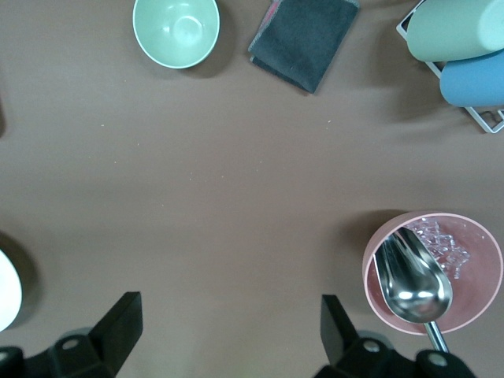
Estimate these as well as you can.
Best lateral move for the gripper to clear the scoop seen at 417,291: left.
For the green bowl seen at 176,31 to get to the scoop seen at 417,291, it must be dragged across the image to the right.
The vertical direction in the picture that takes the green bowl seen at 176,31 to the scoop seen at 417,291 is down.
